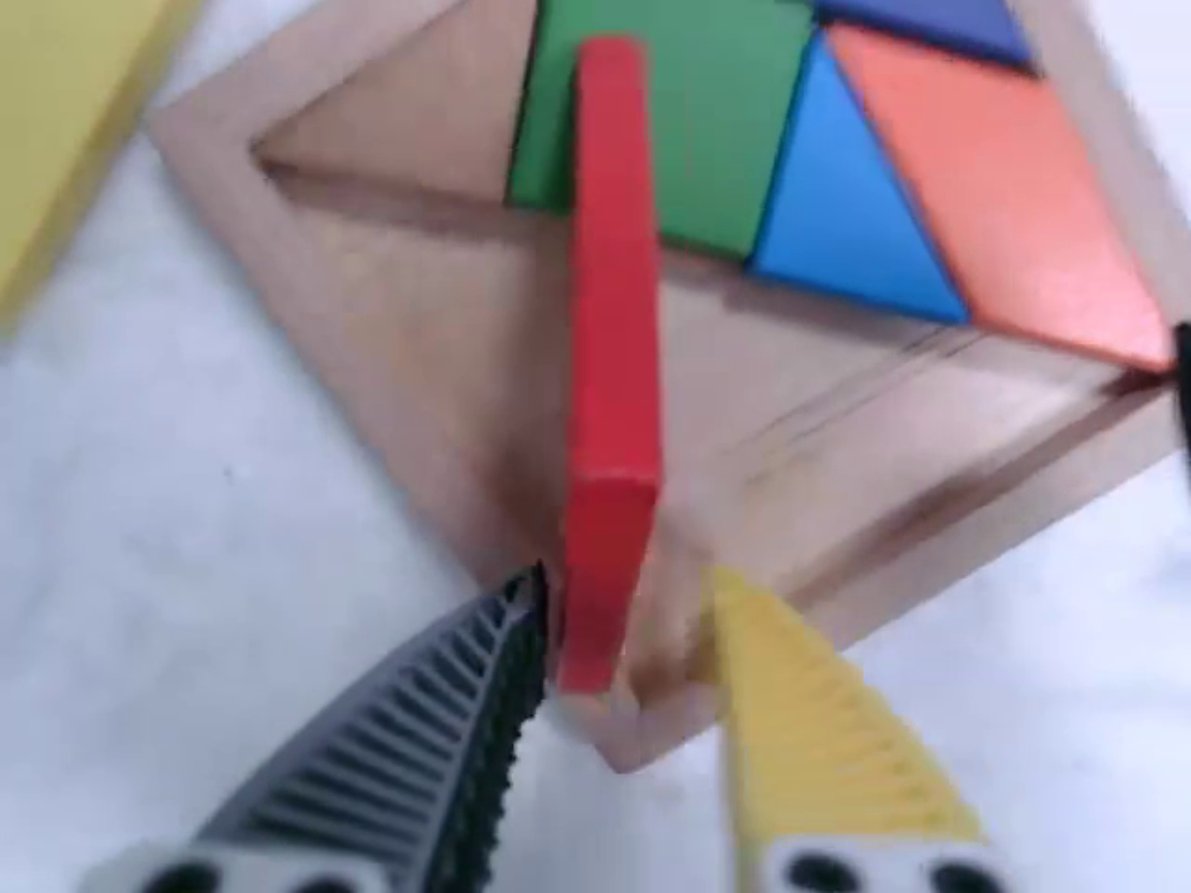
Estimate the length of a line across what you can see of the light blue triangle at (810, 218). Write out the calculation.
Real size ≈ 2.2 cm
Endpoints: (755, 247), (898, 175)
Size in the image = sqrt((898 - 755)^2 + (247 - 175)^2) = 160 px
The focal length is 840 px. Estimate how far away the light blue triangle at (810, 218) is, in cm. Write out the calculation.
Distance = focal length * real size / size in the image = 840 * 2.2 / 160 = 11.6 cm
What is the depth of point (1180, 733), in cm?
14.8
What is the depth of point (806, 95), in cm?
11.4
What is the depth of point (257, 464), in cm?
13.0
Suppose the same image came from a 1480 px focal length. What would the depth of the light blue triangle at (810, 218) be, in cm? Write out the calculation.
Distance = focal length * real size / size in the image = 1480 * 2.2 / 160 = 20.4 cm
